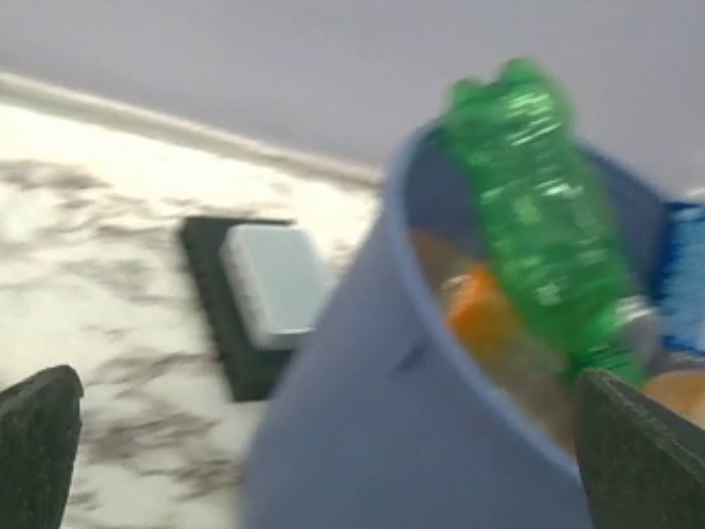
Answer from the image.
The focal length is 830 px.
Where along the depth axis is the flat black rectangle at (219, 299), counting from the camera? Measure in centimeters. Tell me briefly.
61.4 cm or so.
Tell me the distance from the camera to the bin at (420, 485). Measure in centimeters. Answer in a sentence.
The bin at (420, 485) sits about 33.9 cm away.
In three-dimensional space, how far apart are the bin at (420, 485) and the flat black rectangle at (219, 299)? Measure in centimeters. Tell me briefly.
~31.0 cm
Distance from camera: which is greater, pixel (9, 208) or pixel (158, 19)? Tell me briefly.
Pixel (158, 19).
